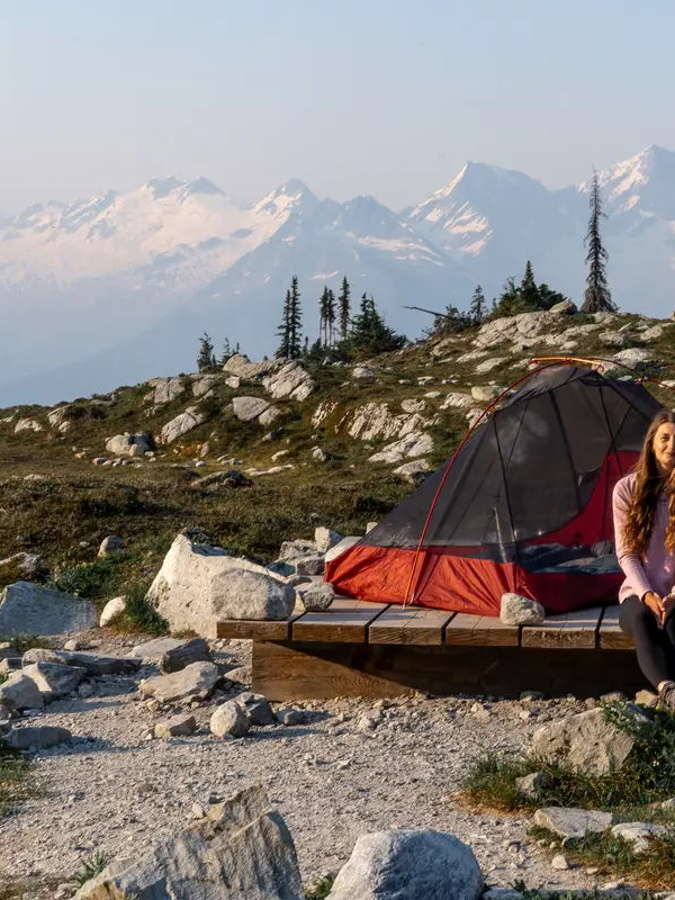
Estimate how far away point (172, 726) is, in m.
9.336
